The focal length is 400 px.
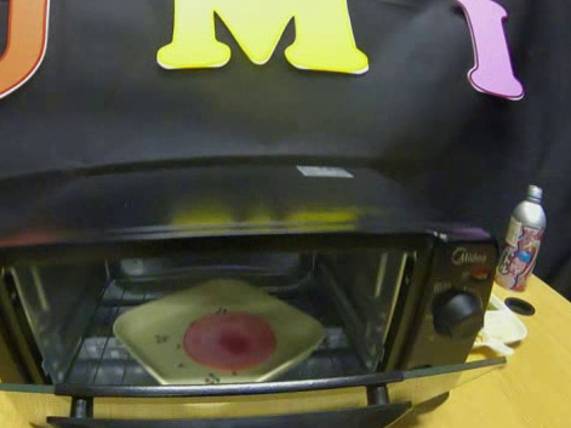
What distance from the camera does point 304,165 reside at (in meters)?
0.608

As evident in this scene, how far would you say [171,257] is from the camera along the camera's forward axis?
0.620 ft

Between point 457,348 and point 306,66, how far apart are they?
1.689 ft

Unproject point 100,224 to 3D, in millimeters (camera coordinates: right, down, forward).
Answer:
(-108, 4, 209)

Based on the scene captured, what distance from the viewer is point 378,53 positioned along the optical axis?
61.2cm

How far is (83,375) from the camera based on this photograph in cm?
24.2

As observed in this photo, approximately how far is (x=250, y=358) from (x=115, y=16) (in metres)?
0.585

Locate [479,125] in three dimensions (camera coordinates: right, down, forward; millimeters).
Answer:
(381, -217, 680)

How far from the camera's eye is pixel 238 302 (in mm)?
330

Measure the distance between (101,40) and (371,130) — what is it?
452mm

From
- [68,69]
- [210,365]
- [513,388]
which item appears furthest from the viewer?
[68,69]

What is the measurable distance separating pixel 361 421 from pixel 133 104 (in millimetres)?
550

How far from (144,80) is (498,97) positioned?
65.4 cm

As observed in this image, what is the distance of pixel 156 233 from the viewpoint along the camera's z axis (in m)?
0.192

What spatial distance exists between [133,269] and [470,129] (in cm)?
65.2

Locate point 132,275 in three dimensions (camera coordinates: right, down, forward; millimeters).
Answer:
(-166, 73, 392)

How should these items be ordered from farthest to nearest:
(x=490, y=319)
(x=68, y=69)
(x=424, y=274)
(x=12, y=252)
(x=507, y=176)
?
1. (x=507, y=176)
2. (x=68, y=69)
3. (x=490, y=319)
4. (x=424, y=274)
5. (x=12, y=252)

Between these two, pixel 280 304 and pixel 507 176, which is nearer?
pixel 280 304

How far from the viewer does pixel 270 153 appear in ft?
1.940

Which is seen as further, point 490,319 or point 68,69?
point 68,69

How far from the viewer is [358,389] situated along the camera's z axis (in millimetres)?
117

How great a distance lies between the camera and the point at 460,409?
29.2 cm

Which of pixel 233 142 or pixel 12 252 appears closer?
pixel 12 252
